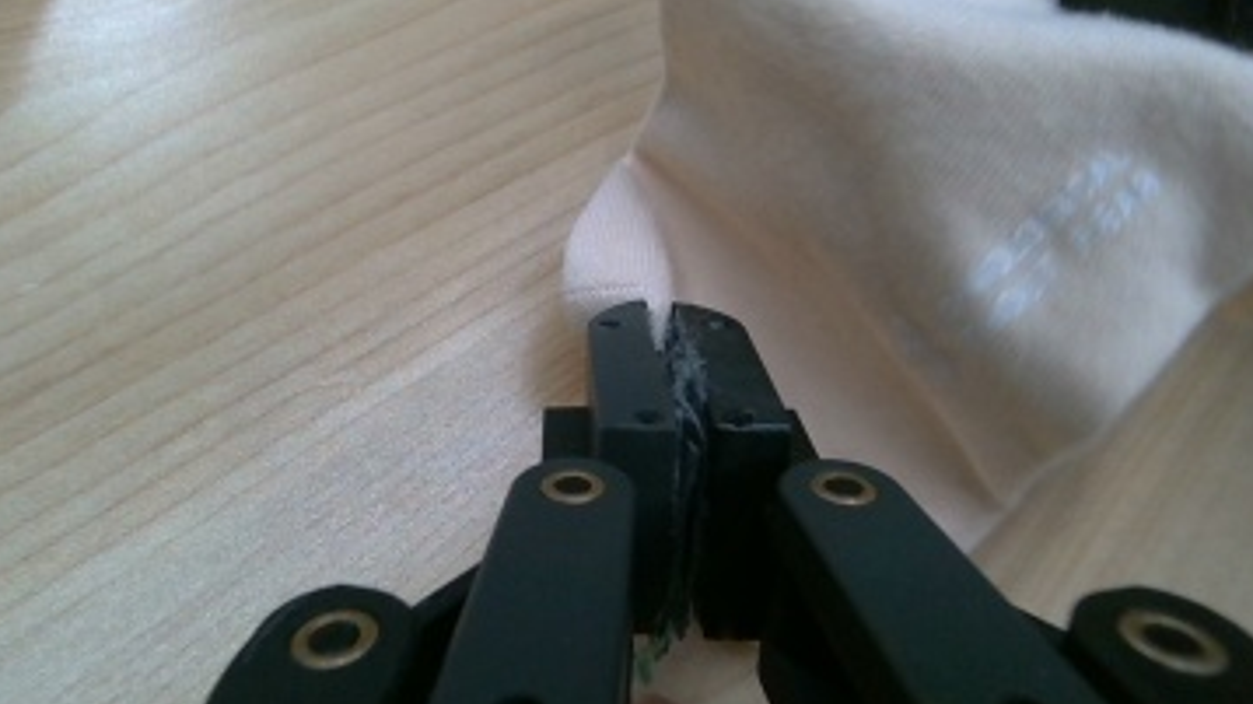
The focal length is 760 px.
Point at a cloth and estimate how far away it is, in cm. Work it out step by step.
Location: (957, 176)
Opposite edges: (663, 34), (1180, 342)
Size in pixels = √((1180 - 663)² + (342 - 34)²) = 602 px
Real size ≈ 8.3 cm
Depth = focal length · real size / size in pixels = 760 · 8.3 / 602 = 10.5 cm
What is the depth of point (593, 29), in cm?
16.8
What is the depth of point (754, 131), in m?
0.105
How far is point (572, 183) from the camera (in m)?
0.144
